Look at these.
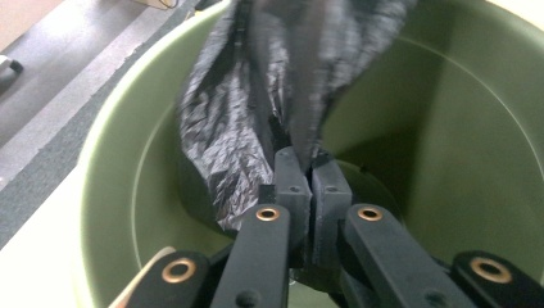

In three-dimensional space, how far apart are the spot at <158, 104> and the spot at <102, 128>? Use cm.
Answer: Approximately 3.7 centimeters
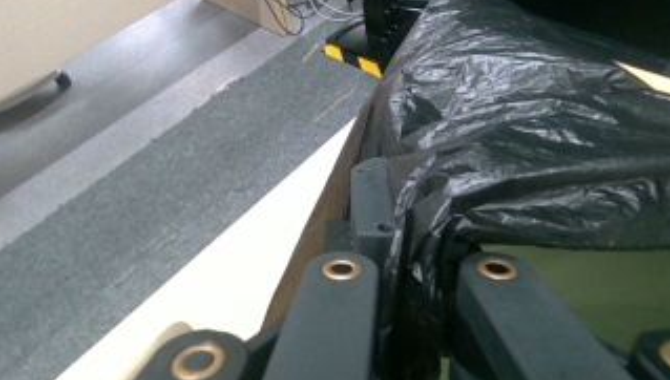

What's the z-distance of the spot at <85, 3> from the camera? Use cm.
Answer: Approximately 119.7 centimeters
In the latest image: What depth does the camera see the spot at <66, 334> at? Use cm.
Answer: Approximately 109.1 centimeters
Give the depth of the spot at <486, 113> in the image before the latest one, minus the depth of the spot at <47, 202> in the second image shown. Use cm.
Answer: -122.2 centimeters
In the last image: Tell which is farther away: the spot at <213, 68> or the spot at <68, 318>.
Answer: The spot at <213, 68>
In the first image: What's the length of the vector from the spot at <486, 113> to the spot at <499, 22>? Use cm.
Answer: Approximately 4.4 centimeters
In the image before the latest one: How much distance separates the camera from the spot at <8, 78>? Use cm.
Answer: Approximately 149.0 centimeters
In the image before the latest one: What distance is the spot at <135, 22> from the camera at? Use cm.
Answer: Approximately 153.1 centimeters
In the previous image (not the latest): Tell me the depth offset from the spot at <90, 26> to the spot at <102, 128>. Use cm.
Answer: Approximately -145.4 centimeters
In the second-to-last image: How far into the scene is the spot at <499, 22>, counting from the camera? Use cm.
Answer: Approximately 12.6 centimeters
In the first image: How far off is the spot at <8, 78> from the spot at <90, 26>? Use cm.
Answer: Approximately 50.9 centimeters
